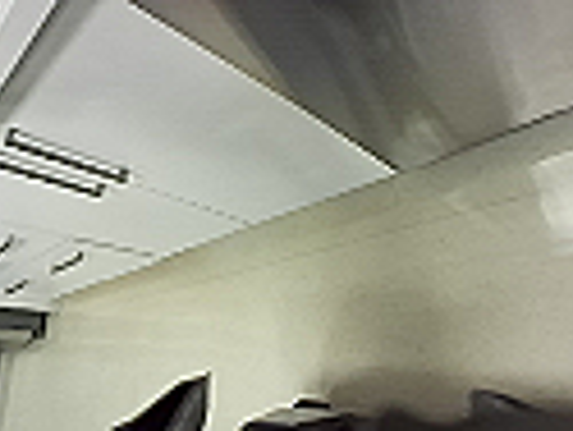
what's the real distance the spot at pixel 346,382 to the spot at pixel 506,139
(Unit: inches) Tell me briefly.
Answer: I'd say 26.2 in.
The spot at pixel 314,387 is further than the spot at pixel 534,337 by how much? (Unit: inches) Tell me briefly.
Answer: Approximately 10.9 in.
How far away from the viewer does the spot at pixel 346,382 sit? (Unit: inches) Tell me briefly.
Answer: 39.7 in.
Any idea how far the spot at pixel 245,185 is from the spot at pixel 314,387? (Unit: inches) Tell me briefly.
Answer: 21.6 in
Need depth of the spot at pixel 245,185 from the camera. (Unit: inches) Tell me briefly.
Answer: 39.0 in.
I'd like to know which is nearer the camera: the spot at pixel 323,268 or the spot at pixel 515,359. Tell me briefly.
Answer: Closer: the spot at pixel 515,359
